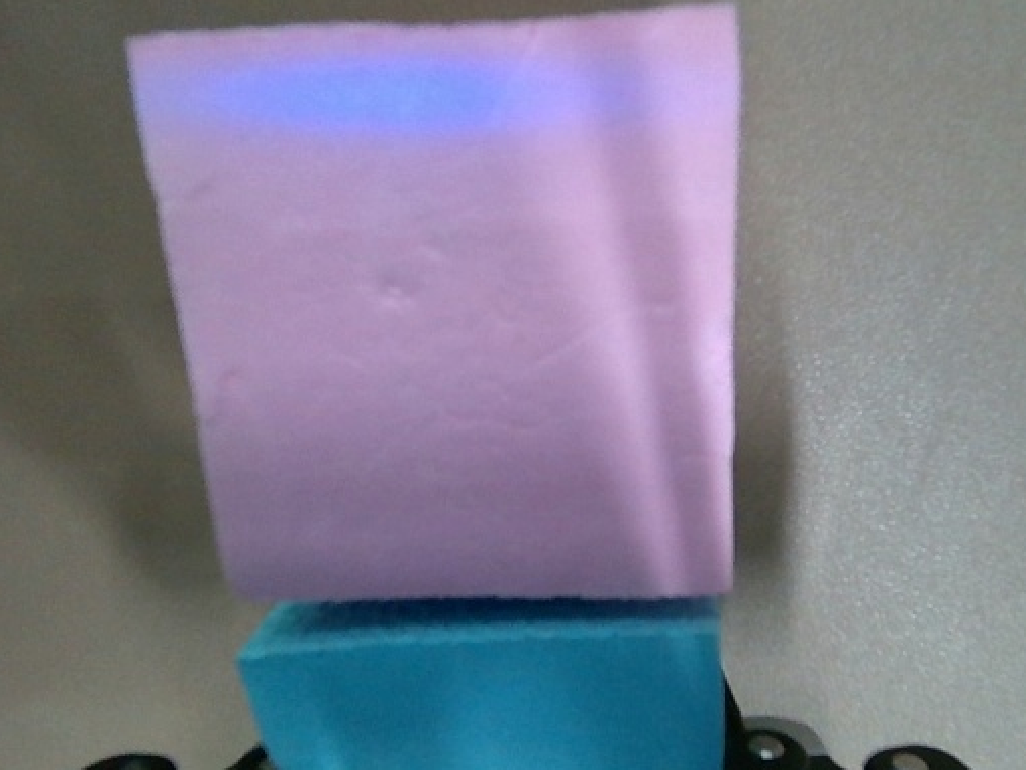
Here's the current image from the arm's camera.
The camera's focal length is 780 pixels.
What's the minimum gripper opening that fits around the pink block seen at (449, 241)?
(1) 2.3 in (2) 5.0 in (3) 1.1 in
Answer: (1) 2.3 in
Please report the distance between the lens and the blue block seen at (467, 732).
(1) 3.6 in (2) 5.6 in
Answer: (1) 3.6 in
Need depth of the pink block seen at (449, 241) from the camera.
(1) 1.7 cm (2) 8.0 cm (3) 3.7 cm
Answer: (2) 8.0 cm
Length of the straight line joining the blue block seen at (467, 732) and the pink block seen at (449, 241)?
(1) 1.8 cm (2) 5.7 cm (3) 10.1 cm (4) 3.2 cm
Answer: (2) 5.7 cm
